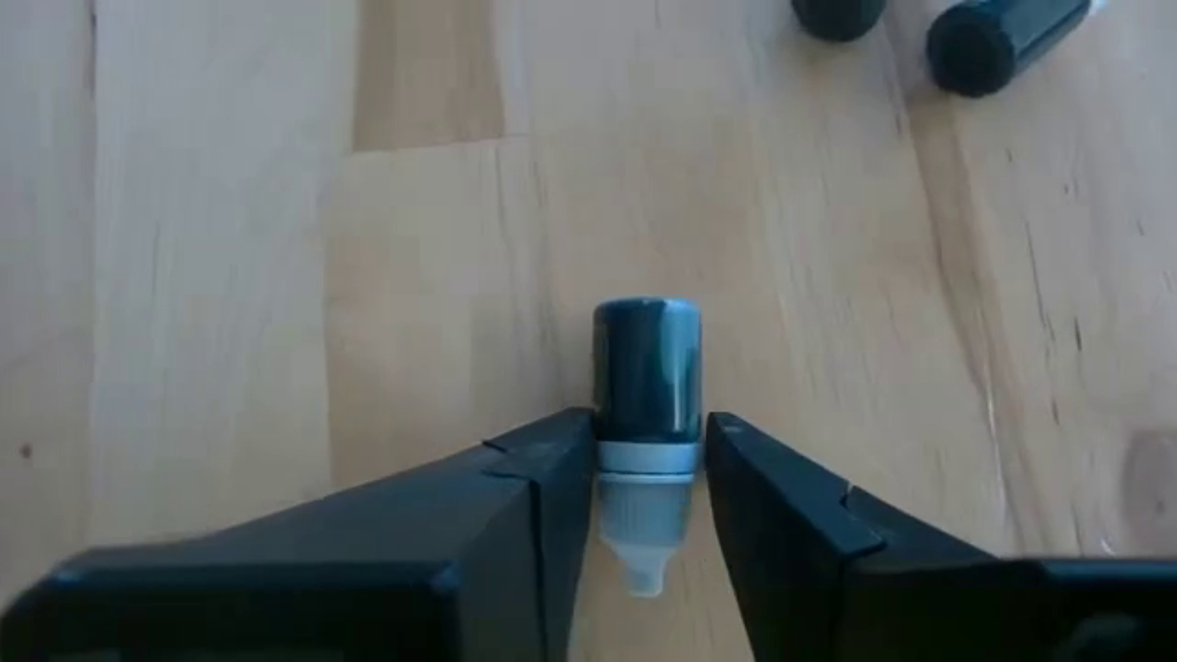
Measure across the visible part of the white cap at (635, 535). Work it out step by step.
Real span ≈ 1.3 cm
Edges: (602, 535), (683, 535)
Span in the image = 683 − 602 = 81 px
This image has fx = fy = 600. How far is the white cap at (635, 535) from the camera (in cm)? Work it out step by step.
Distance = focal length × real span / span in the image = 600 × 1.3 / 81 = 9.6 cm
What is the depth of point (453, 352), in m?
0.107
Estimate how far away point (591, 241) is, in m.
0.112
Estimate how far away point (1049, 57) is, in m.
0.125
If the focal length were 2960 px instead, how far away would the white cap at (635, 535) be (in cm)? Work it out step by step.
Distance = focal length × real span / span in the image = 2960 × 1.3 / 81 = 47.5 cm
